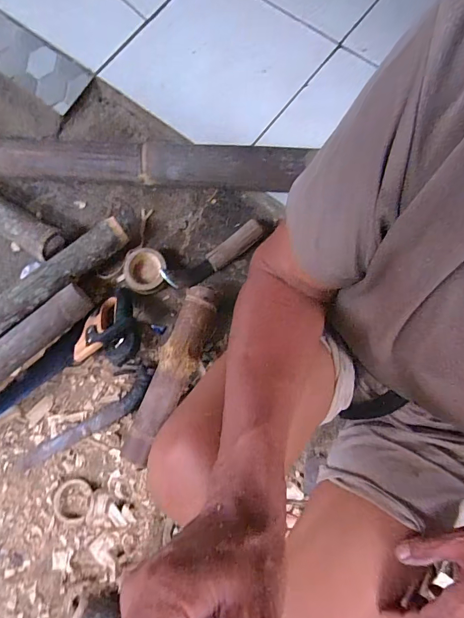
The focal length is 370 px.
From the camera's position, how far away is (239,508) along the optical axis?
0.716 ft

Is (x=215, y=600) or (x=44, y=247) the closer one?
(x=215, y=600)

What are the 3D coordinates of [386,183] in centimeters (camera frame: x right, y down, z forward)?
(8.2, -6.8, 20.2)

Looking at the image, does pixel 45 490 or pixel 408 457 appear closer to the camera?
pixel 408 457

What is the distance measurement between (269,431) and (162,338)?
20.47 inches

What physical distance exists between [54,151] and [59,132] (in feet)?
0.46

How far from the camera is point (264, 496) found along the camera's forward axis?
0.23 m

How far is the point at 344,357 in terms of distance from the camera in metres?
0.43

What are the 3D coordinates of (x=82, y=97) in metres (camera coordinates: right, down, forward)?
(-0.344, -0.485, 0.826)

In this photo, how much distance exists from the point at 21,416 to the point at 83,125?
25.71 inches

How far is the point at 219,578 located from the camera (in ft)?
0.58

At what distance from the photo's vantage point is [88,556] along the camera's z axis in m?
0.67

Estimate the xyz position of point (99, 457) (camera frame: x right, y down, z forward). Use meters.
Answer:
(-0.260, 0.291, 0.709)

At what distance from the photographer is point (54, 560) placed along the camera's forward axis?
2.205 feet

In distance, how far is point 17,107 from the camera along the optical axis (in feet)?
2.80

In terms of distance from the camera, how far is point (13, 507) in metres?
0.69

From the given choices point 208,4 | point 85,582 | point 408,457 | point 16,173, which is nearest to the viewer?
point 408,457

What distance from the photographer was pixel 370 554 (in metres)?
0.42

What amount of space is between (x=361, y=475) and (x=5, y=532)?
66.7 centimetres

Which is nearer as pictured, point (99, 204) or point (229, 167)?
point (229, 167)

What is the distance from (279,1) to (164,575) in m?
1.15

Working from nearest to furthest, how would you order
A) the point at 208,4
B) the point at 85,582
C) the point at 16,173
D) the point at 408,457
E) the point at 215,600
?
1. the point at 215,600
2. the point at 408,457
3. the point at 85,582
4. the point at 16,173
5. the point at 208,4

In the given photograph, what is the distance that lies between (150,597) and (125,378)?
60.2 cm
